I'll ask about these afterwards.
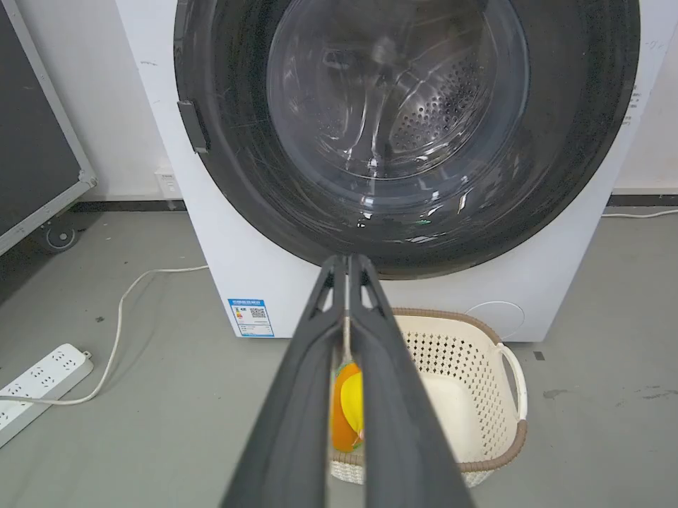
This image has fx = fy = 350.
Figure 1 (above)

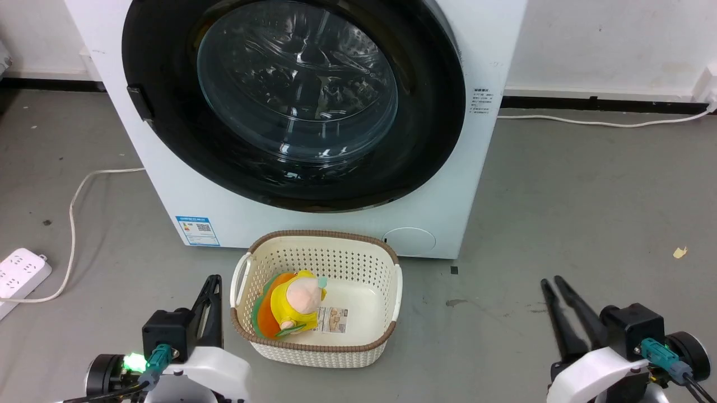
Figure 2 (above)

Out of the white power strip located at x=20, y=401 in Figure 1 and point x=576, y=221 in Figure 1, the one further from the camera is the white power strip located at x=20, y=401 in Figure 1.
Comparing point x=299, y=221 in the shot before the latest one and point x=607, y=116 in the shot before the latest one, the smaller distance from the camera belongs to point x=607, y=116 in the shot before the latest one.
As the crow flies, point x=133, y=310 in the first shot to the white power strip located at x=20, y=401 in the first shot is 0.268 m.
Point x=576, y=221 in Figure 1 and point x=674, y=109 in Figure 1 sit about 0.745 m from each other.
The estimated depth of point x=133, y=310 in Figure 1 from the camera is 0.856 m.
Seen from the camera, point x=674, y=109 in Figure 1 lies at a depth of 0.831 m.
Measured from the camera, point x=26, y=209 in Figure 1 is 0.912 m away.
